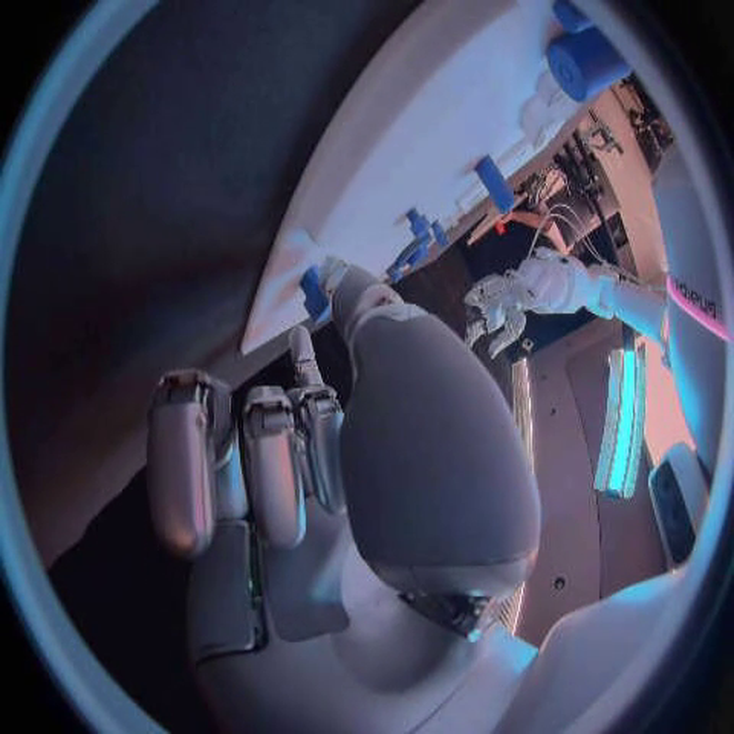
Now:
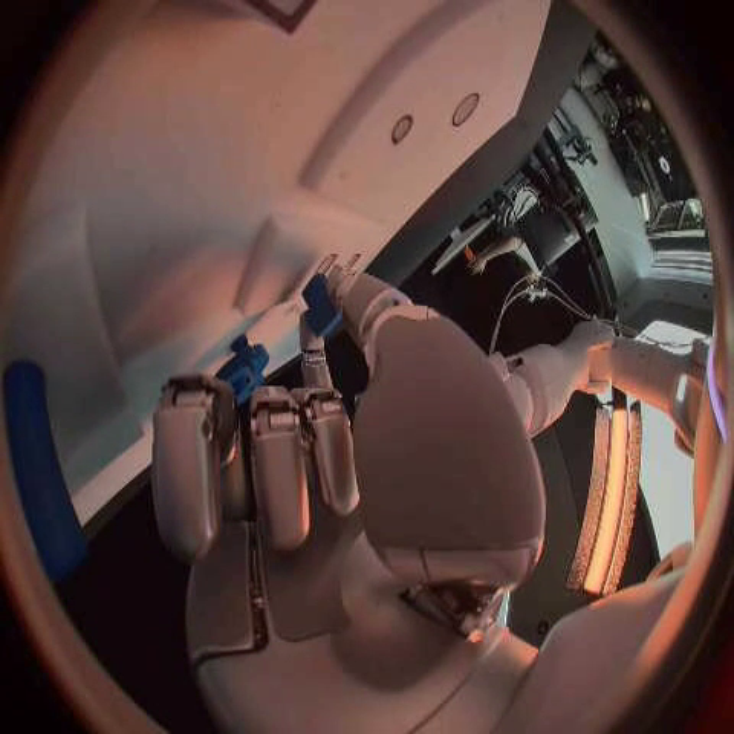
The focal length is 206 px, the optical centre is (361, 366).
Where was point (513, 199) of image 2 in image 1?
[543, 180]
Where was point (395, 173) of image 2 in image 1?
[510, 166]
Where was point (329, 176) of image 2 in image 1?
[504, 164]
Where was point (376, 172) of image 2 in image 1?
[509, 165]
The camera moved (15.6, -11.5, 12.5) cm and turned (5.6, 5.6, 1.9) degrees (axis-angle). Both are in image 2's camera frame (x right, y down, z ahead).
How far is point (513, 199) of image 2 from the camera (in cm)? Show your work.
In image 1: (543, 180)
Lens distortion: too large to triangulate
Estimated depth: about 86.5 cm
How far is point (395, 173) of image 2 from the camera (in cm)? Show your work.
In image 1: (510, 166)
Lens distortion: too large to triangulate
Estimated depth: about 9.6 cm
